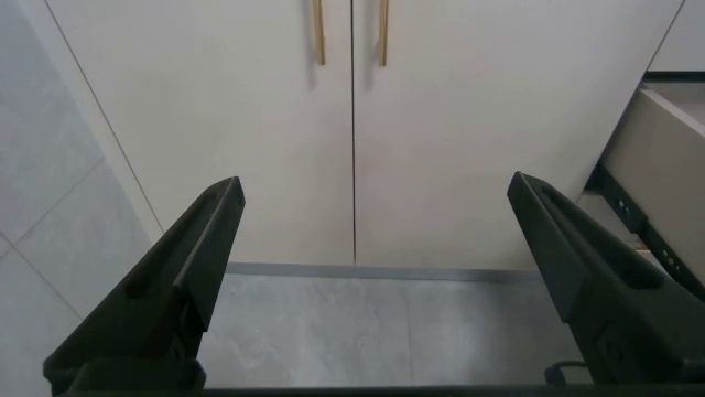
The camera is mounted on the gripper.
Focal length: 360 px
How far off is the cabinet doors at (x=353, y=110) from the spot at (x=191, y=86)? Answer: About 0.246 metres
